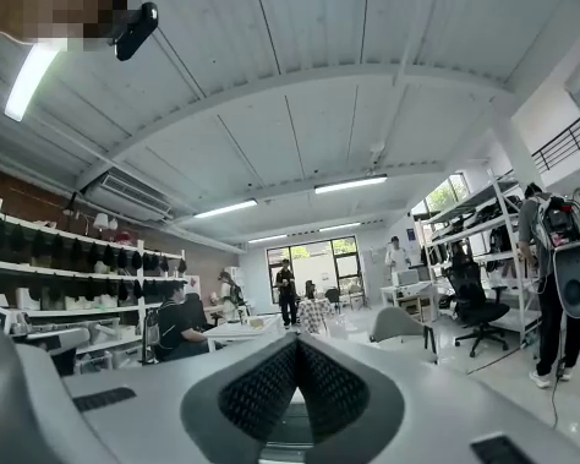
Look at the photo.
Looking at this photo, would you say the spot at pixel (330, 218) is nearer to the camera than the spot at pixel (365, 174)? No
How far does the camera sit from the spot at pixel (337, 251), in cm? 513 centimetres
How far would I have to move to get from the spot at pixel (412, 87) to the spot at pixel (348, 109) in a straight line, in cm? 78 centimetres
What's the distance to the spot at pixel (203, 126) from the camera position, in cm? 192 centimetres
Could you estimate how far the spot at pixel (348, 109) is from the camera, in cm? 189 centimetres
